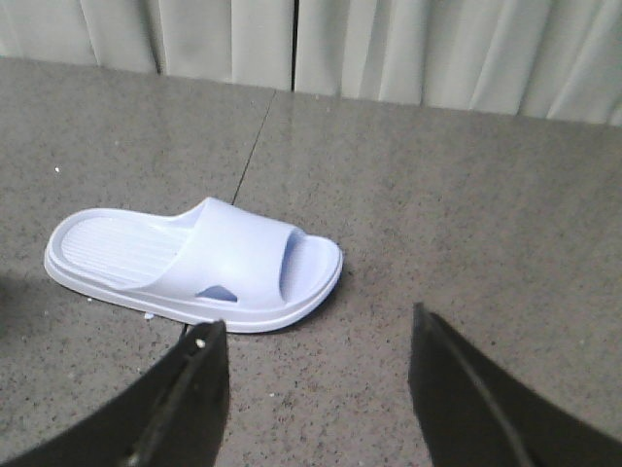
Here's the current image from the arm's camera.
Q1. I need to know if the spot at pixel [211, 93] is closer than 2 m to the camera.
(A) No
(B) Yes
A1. (B)

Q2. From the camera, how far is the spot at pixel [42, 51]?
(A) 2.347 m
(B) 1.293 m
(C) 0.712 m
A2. (C)

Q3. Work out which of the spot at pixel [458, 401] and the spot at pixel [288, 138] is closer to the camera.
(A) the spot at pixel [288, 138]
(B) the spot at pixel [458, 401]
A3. (B)

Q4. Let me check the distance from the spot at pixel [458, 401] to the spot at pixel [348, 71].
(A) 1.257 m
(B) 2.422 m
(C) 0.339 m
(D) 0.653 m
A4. (D)

